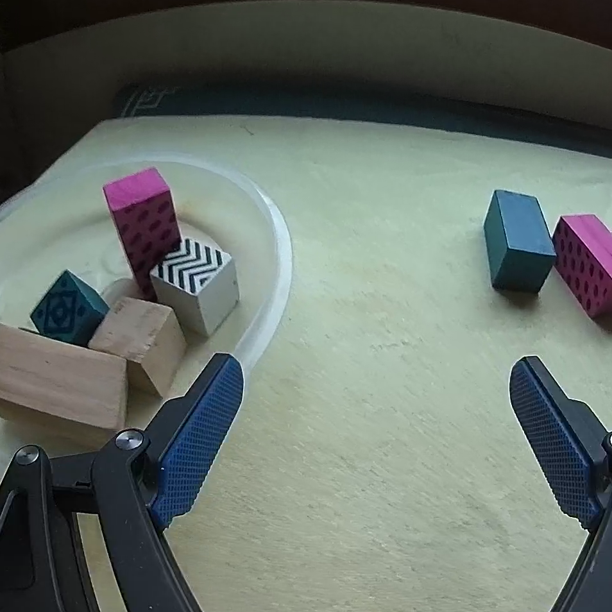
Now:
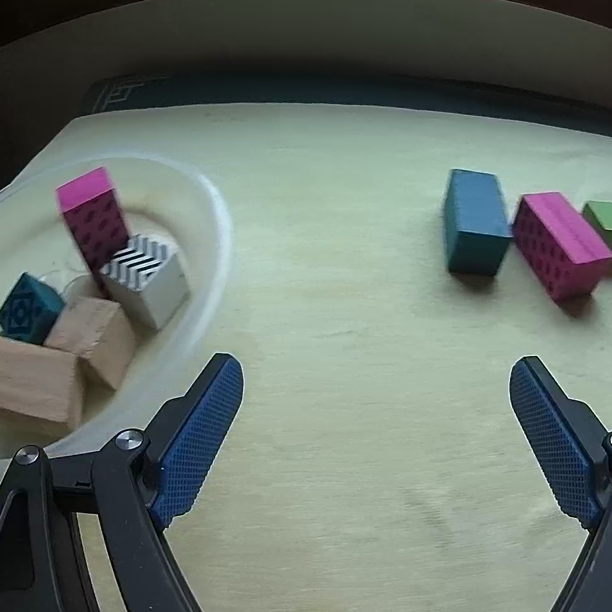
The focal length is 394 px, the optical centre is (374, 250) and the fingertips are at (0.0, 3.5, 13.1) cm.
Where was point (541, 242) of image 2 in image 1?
[580, 261]
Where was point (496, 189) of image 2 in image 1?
[538, 210]
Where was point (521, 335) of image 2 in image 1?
[563, 349]
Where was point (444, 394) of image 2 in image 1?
[496, 404]
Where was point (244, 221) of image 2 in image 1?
[295, 233]
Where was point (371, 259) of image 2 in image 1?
[420, 274]
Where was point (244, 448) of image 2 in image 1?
[303, 457]
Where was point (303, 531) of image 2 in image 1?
[368, 540]
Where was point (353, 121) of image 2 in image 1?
[390, 139]
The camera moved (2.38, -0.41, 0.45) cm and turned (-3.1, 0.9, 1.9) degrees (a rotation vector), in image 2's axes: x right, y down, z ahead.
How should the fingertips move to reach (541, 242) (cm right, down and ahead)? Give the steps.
In image 1: (580, 261)
Lens distortion: too large to triangulate
Estimated depth ~ 20.5 cm
Right of the camera ~ 9.2 cm
Down from the camera ~ -0.5 cm
Offset = (right, down, depth) - fingertips = (9.2, -0.5, 20.5) - (0.0, 3.5, 13.1) = (9.2, -4.0, 7.4) cm
Would closing now pinch that exact spot? no
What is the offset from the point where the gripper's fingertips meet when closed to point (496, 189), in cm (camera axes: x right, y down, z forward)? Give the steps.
In image 1: (538, 210)
Lens distortion: too large to triangulate
Estimated depth ~ 22.1 cm
Right of the camera ~ 7.1 cm
Down from the camera ~ -3.6 cm
Offset = (right, down, depth) - fingertips = (7.1, -3.6, 22.1) - (0.0, 3.5, 13.1) = (7.1, -7.1, 9.0) cm
Would closing now pinch that exact spot? no
